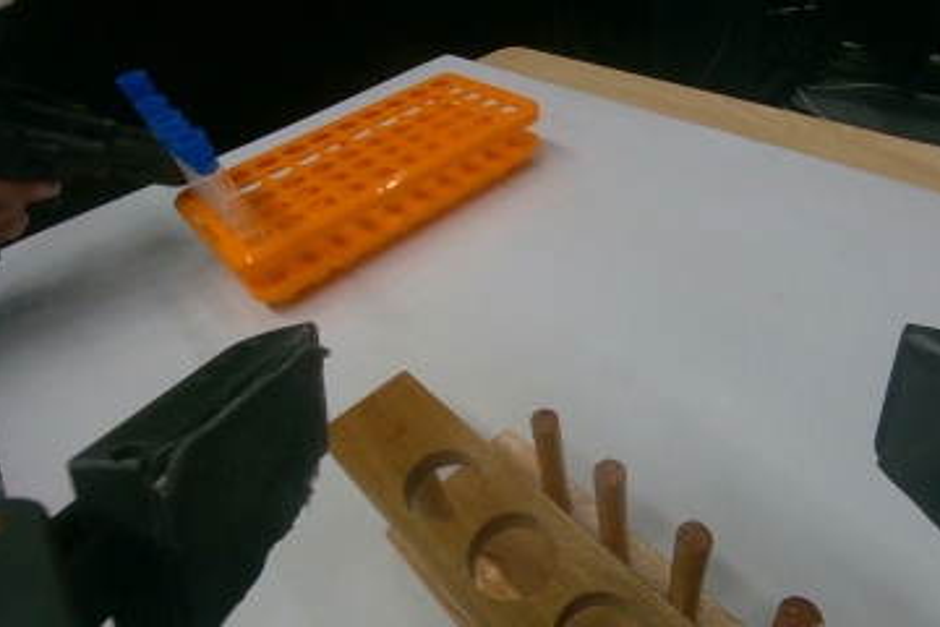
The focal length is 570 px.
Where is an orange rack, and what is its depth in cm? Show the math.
Position in the image: (353, 184)
Edge pixels: (217, 255), (533, 104)
Span in the image = √((533 - 217)² + (255 - 104)²) = 350 px
True span ≈ 23.9 cm
Depth = focal length × true span / span in the image = 570 × 23.9 / 350 = 38.9 cm
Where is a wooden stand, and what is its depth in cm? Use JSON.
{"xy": [494, 531], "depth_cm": 15.3}
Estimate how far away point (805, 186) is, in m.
0.386
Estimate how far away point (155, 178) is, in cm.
35.7
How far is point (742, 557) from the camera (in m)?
0.217
